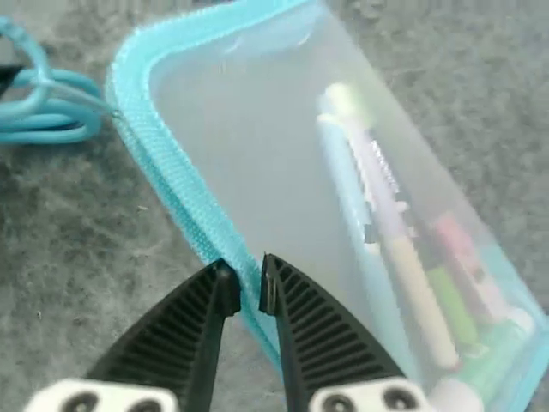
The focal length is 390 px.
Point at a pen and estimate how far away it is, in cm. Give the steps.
Pixel: (378, 195)
Edges: (337, 84), (447, 367)
Apparent span = √((447 − 337)² + (367 − 84)²) = 304 px
Real span ≈ 15.9 cm
Distance = focal length × real span ÷ apparent span = 390 × 15.9 ÷ 304 = 20.4 cm
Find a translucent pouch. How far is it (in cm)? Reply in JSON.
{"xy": [263, 129], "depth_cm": 19.6}
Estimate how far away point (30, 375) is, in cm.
16.6
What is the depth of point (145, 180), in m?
0.18
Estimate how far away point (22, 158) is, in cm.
17.0
